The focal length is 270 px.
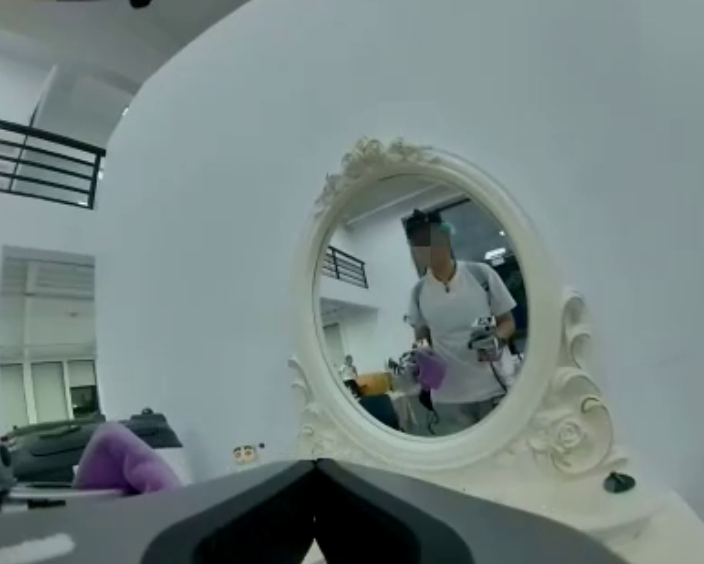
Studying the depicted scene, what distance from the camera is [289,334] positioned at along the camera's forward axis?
65.4 centimetres

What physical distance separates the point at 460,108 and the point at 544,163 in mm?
208

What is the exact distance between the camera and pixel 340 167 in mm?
650

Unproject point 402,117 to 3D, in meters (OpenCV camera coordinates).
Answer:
(0.118, -0.376, 0.605)

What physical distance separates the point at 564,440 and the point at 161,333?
4.208ft

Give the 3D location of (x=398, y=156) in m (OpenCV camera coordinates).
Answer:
(0.100, -0.267, 0.577)

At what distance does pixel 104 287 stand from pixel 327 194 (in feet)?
5.734

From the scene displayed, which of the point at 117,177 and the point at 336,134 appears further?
the point at 117,177

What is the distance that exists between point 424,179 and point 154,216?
3.908 feet

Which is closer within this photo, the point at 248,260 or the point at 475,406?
the point at 475,406

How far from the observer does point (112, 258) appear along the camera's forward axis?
54.44 inches

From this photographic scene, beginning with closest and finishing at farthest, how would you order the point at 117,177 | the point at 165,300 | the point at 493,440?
the point at 493,440
the point at 165,300
the point at 117,177

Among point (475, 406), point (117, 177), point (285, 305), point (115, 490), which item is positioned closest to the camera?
point (115, 490)

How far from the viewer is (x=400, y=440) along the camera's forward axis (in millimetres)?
503

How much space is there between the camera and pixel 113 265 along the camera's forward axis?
1.342 m

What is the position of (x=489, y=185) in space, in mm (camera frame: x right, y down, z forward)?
(255, -184, 494)

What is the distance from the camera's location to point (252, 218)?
76.7cm

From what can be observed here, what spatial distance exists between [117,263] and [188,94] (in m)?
1.025

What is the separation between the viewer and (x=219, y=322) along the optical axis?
77.6 cm

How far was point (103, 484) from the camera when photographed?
12.4 centimetres

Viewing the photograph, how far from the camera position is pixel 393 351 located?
0.600 meters

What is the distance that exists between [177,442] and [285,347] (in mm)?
489

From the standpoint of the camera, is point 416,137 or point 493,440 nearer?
point 493,440
